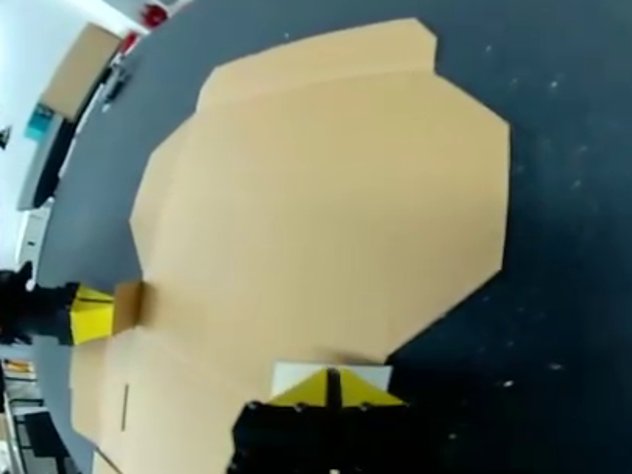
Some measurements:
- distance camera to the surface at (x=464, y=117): 124 mm
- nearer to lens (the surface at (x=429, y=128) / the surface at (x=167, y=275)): the surface at (x=429, y=128)
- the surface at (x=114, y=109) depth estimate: 413 mm
